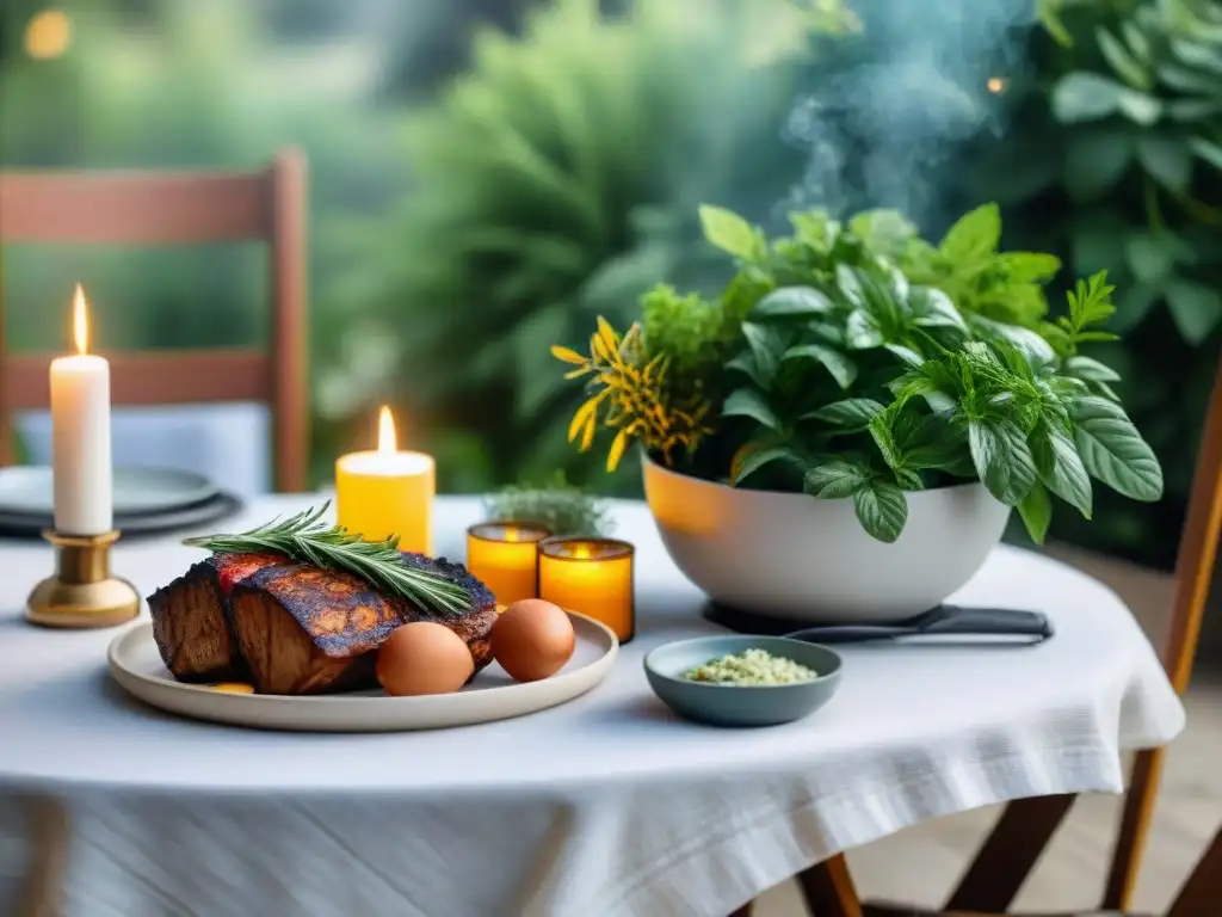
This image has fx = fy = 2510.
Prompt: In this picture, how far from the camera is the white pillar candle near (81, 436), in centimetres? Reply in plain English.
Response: The white pillar candle near (81, 436) has a depth from the camera of 149.9 centimetres.

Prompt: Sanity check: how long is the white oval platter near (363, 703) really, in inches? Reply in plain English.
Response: Measured end to end, the white oval platter near (363, 703) is approximately 10.1 inches.

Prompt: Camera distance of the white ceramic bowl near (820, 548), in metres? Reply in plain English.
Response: The distance between the lens and the white ceramic bowl near (820, 548) is 1.477 metres.

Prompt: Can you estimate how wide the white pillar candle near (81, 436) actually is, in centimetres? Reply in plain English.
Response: Measured across, the white pillar candle near (81, 436) comes to 3.4 centimetres.

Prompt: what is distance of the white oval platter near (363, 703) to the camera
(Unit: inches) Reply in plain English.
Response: From where the picture was taken, the white oval platter near (363, 703) is about 51.7 inches away.

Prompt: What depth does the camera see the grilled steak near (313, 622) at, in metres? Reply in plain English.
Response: The grilled steak near (313, 622) appears at a camera distance of 1.334 metres.

